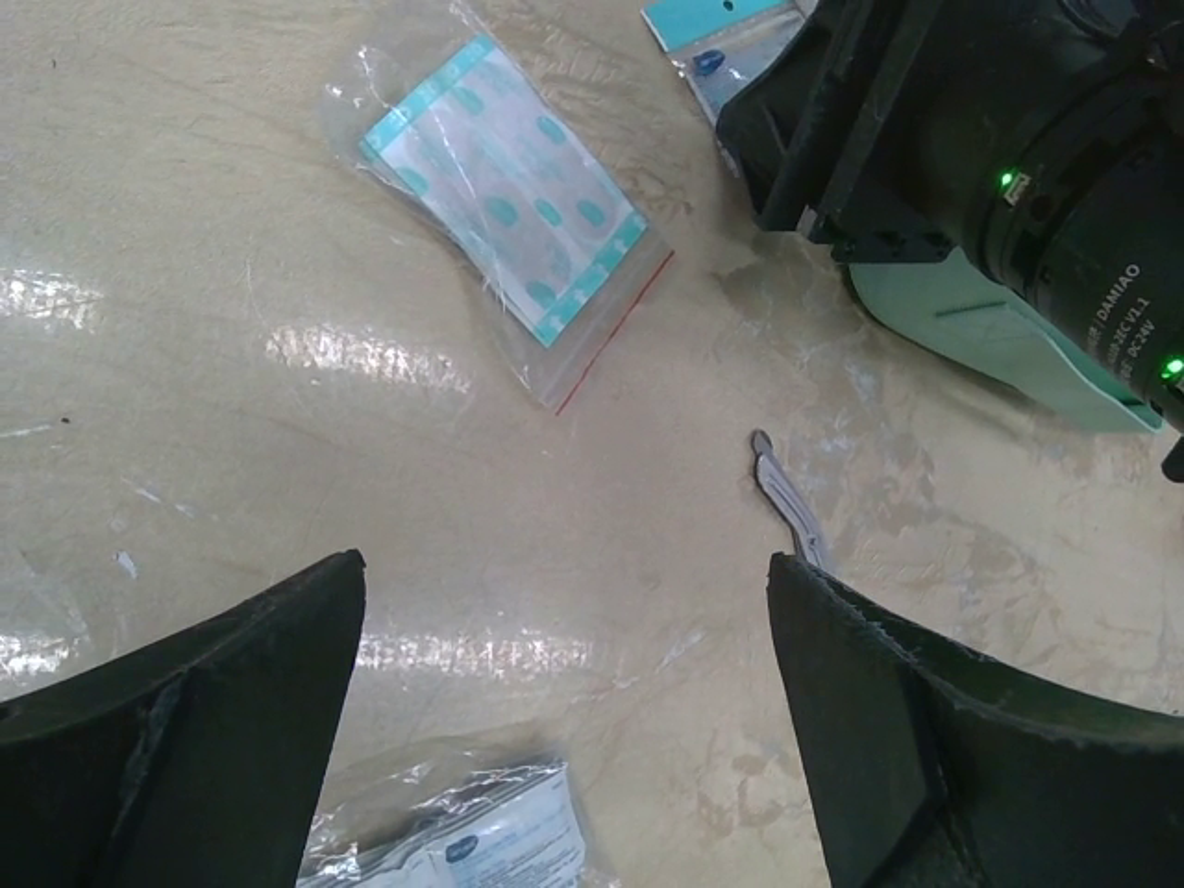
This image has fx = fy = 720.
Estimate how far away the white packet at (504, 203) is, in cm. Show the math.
True size ≈ 12.5 cm
Edge pixels: (367, 39), (612, 333)
Size in the image = sqrt((612 - 367)^2 + (333 - 39)^2) = 383 px
Depth = focal length * true size / size in the image = 720 * 12.5 / 383 = 23.5 cm
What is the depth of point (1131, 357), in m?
0.155
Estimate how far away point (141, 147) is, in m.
0.198
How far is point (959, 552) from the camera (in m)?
0.373
